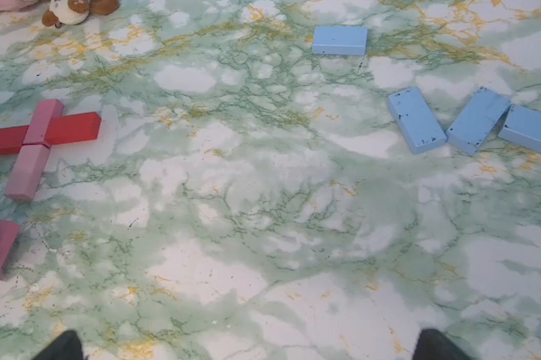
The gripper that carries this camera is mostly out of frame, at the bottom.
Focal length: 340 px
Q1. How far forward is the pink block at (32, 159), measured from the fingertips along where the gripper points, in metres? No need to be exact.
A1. 0.29 metres ahead.

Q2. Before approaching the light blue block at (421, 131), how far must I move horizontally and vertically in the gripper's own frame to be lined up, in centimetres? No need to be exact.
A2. It's 17 centimetres to the right and 4 centimetres down in the gripper's frame.

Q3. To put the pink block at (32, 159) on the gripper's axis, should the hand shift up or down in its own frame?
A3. In the gripper's own frame, pointing straight at the pink block at (32, 159) requires the gripper to move down.

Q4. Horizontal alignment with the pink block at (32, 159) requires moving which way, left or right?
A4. Looks like left.

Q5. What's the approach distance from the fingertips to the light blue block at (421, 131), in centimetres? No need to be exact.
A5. Estimated 24 centimetres.

